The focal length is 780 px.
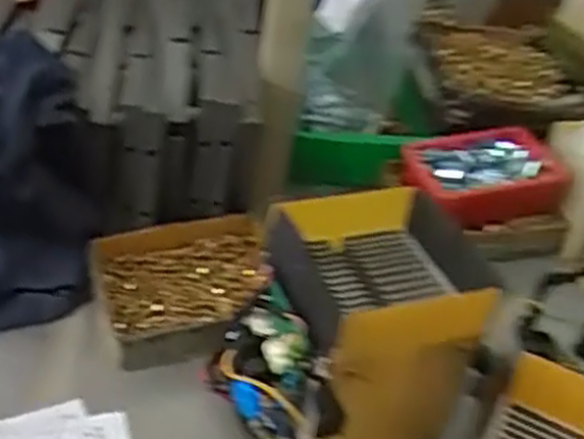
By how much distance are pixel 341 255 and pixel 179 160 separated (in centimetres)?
23.4

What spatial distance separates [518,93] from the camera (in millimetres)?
879

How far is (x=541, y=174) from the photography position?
2.661 feet

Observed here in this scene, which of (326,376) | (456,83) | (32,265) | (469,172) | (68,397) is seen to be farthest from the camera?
(456,83)

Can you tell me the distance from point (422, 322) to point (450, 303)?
2.2 cm

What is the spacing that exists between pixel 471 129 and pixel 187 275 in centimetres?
34.1

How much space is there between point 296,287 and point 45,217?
0.312 meters

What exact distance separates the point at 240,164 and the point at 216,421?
24.3 centimetres

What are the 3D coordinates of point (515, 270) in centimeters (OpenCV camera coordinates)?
(23.1, 5.2, 82.9)

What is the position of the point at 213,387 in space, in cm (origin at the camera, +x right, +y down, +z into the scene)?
(-6.4, 13.6, 63.2)

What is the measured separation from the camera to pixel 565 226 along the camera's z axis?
82.3 centimetres

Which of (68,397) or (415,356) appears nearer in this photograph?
(415,356)

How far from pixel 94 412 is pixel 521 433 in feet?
1.109

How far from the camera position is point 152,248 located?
0.749 m

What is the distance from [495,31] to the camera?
1.039 meters

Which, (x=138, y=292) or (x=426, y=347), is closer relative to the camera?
(x=426, y=347)

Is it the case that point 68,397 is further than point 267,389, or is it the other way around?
point 68,397

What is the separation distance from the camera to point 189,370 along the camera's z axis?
654 millimetres

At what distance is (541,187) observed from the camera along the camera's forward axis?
808 millimetres

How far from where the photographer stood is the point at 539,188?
2.653ft

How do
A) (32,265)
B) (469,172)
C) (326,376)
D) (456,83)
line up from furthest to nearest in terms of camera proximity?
(456,83) > (469,172) > (32,265) > (326,376)

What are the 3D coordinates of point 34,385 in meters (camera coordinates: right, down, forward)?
(-0.219, 0.141, 0.651)

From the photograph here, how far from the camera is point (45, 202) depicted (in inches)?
28.23
